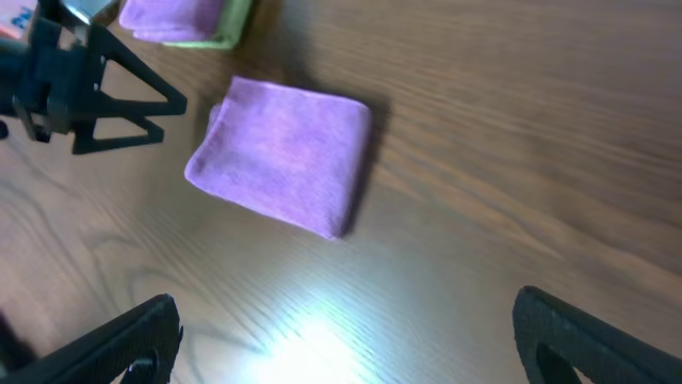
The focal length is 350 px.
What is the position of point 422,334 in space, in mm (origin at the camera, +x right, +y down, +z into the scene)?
(64, 109, 260)

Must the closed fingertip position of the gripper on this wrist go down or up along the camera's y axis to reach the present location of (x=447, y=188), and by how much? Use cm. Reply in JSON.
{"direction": "up", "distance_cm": 3.7}

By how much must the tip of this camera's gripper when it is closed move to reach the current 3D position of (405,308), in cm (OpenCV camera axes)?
(5.3, 5.7, 17.4)

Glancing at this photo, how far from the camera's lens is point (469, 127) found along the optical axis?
0.926 ft

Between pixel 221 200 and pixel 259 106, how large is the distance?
116mm

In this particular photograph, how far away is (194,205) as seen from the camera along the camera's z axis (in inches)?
15.09

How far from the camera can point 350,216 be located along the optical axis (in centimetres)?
30.6

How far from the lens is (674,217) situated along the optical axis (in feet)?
0.711

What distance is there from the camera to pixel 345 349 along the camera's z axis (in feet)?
0.918

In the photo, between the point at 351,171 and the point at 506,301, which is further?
the point at 351,171

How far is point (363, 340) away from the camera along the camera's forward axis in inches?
10.85

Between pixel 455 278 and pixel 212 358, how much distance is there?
23.8 centimetres

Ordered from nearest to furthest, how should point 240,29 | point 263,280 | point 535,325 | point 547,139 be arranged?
point 535,325, point 547,139, point 263,280, point 240,29

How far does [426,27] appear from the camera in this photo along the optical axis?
1.050ft

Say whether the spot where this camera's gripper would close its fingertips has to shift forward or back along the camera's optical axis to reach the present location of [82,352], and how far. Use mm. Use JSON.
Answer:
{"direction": "back", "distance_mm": 28}

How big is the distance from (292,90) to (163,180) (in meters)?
0.214

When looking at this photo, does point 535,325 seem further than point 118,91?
No

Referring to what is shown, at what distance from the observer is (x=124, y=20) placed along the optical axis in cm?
45.1

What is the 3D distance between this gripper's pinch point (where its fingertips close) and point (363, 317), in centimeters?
19.9

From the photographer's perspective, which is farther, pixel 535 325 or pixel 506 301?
pixel 506 301

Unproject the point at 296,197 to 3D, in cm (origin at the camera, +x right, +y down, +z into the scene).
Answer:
(-3.4, 0.6, 29.0)

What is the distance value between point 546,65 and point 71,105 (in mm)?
345

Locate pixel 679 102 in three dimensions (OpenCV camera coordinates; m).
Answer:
(0.228, -0.058, 0.229)

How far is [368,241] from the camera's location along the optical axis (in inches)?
11.58

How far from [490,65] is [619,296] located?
19.2 centimetres

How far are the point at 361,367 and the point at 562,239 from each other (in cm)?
17.6

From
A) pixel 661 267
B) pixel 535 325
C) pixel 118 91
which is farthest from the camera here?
pixel 118 91
